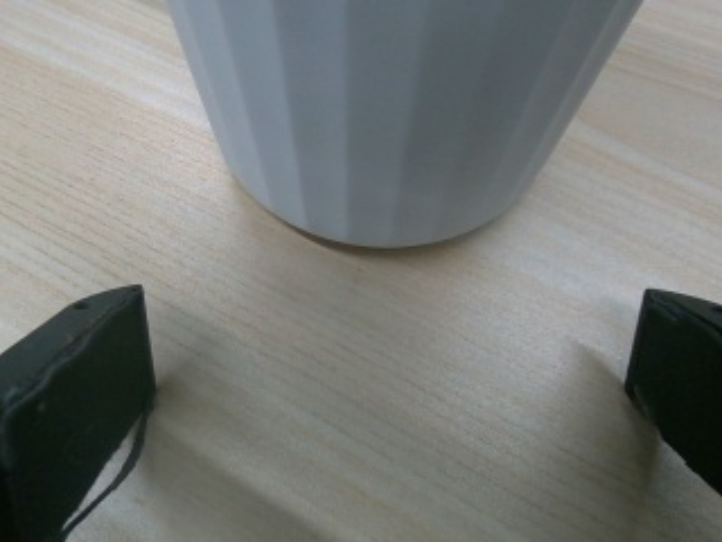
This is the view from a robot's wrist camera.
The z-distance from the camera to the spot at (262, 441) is 0.09 m.
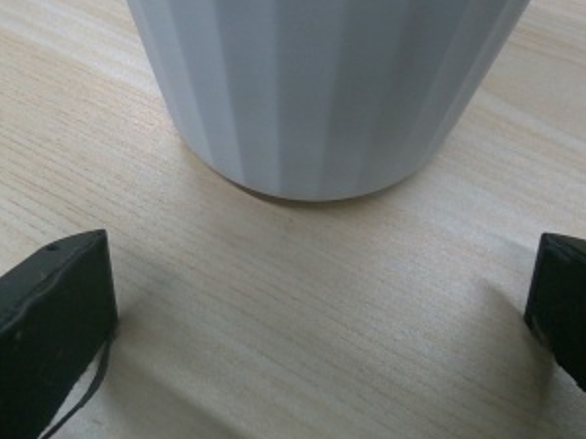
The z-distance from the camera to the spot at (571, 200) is 0.12 m.
